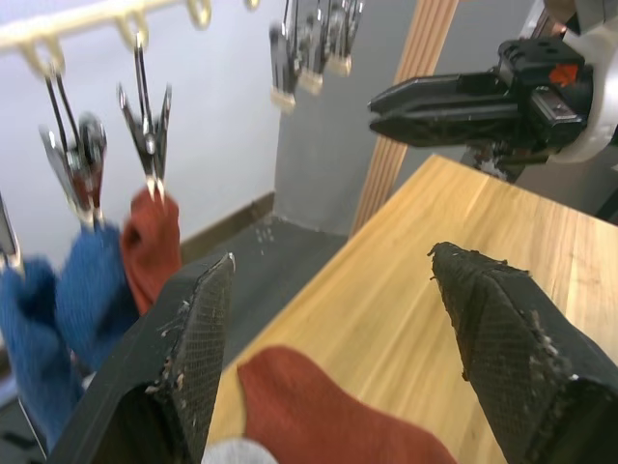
Prompt: What's the camera's distance to pixel (x=375, y=353)? No need to be exact.
Response: 14 inches

Prompt: Depth to pixel (x=589, y=57), please. No need to be exact.
Response: 6 inches

Prompt: Compute the depth difference, pixel (x=562, y=148) minus pixel (x=464, y=296). No need to be exact.
Response: 4 inches

